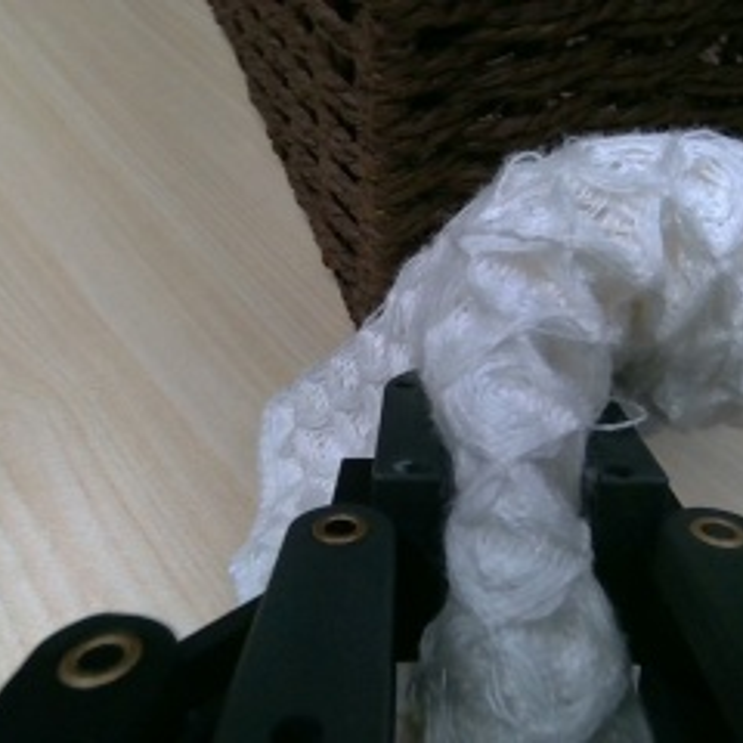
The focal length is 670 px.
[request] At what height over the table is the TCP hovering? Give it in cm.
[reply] 4.9
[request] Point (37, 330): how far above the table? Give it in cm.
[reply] 0.0
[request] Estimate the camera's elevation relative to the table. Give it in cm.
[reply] 14.8
